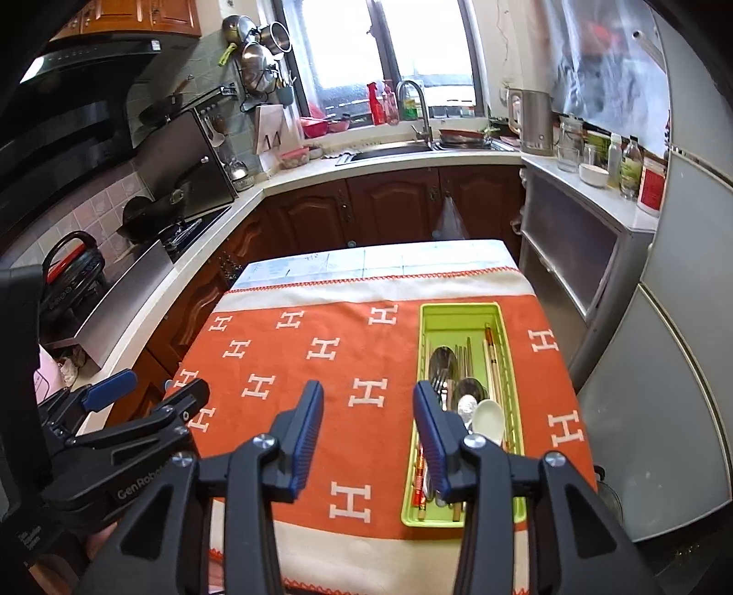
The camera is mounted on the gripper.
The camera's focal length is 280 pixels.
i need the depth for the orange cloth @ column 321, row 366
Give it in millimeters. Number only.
414
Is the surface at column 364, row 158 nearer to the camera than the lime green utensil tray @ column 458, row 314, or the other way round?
lime green utensil tray @ column 458, row 314
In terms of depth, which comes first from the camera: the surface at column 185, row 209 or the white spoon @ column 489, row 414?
white spoon @ column 489, row 414
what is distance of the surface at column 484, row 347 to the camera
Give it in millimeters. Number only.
380
